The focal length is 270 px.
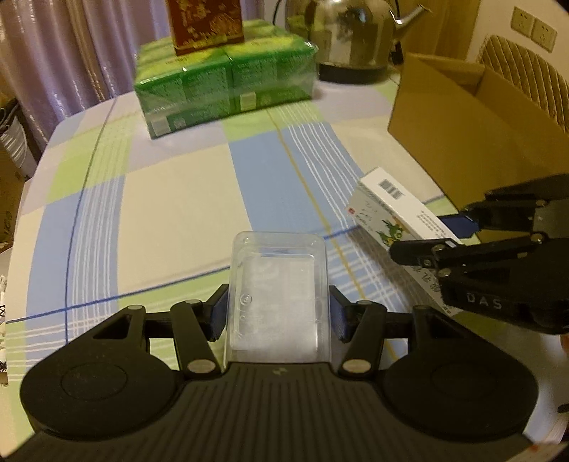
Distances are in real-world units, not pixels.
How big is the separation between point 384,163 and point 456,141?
10.0 centimetres

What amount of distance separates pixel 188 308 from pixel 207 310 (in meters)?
0.01

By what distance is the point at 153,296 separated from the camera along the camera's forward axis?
0.706ft

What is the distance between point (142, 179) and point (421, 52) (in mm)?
819

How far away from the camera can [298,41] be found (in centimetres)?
33.2

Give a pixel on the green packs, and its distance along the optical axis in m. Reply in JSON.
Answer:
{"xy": [224, 82], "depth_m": 0.314}

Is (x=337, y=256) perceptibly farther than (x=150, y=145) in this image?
No

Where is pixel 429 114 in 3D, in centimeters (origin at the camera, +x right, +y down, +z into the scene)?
(17.7, -13.3, 25.9)

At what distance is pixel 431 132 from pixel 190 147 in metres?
0.31

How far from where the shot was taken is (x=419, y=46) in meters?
0.57

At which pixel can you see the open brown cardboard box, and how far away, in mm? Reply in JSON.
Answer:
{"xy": [462, 117], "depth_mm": 213}

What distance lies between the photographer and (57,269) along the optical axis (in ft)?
0.73

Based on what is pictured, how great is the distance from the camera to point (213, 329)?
0.340ft

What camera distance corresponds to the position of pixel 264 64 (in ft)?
1.03

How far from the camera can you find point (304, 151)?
1.053 feet

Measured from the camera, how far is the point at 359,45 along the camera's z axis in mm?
388

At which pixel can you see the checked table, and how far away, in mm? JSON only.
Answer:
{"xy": [171, 199], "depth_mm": 277}

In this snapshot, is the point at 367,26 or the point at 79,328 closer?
the point at 79,328

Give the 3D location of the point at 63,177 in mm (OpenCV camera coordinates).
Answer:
(-337, -77, 304)

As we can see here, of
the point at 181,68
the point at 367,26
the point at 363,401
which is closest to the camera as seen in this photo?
the point at 363,401
